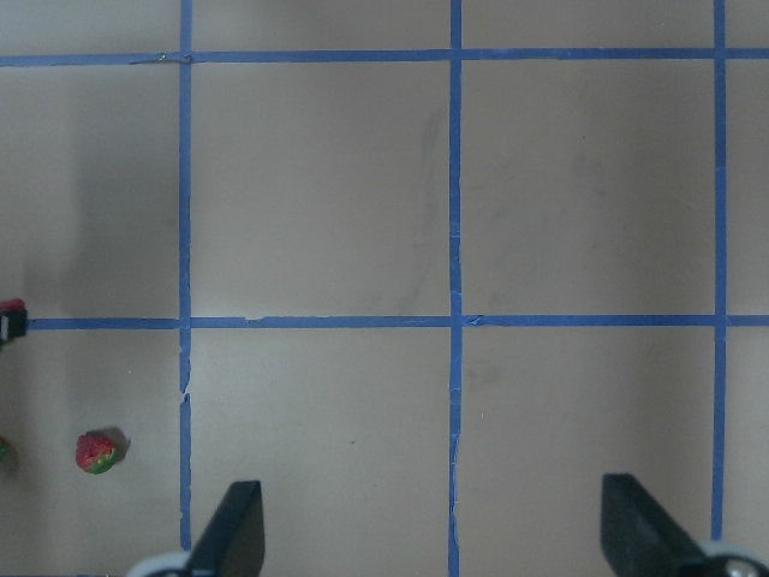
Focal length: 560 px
I need to center on the red strawberry at x=97, y=451. Shift left or right?
Left
find the forward offset of the red strawberry at x=97, y=451 from the fingertips along the tool axis
Around 30.8 cm
